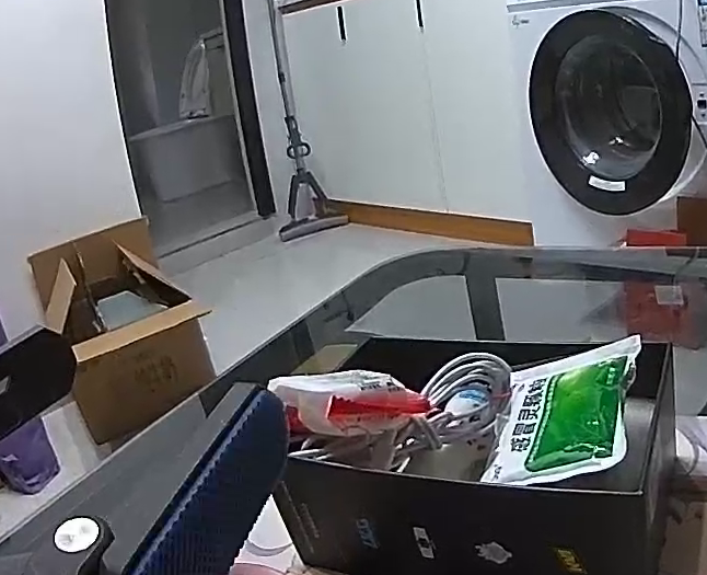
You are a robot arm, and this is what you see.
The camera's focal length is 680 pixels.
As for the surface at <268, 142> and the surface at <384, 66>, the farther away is the surface at <268, 142>.
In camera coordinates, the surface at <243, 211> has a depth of 2.69 metres.
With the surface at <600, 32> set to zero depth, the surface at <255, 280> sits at 0.84 metres.
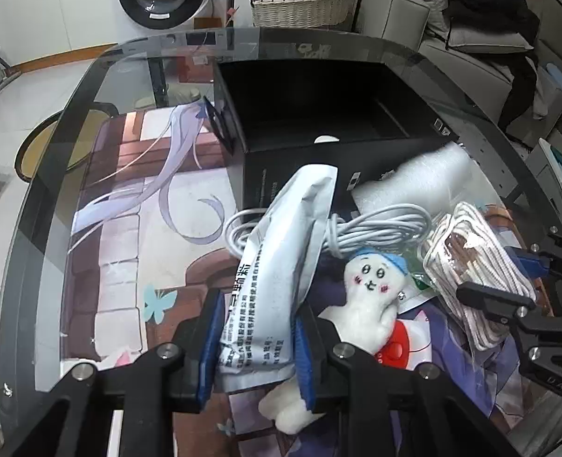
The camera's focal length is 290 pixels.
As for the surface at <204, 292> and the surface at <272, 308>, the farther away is the surface at <204, 292>.
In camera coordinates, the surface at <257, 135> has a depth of 0.26 metres.
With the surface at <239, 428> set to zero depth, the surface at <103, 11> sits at 0.83 metres.
